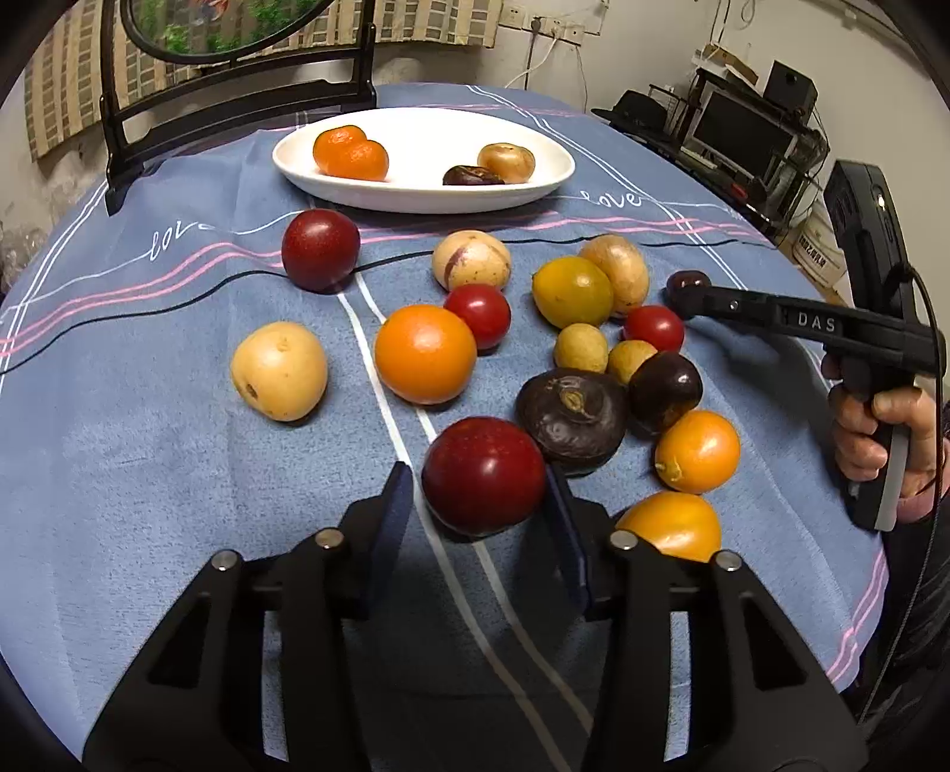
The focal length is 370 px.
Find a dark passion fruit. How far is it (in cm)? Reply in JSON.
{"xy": [572, 419], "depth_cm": 13.0}
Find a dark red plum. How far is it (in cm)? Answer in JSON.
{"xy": [483, 474], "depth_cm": 9.7}
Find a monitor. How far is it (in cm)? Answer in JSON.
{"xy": [737, 131], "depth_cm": 91.9}
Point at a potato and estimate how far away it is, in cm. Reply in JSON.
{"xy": [279, 370], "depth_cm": 11.4}
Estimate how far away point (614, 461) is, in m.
0.143
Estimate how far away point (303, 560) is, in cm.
6.6
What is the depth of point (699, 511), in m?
0.098
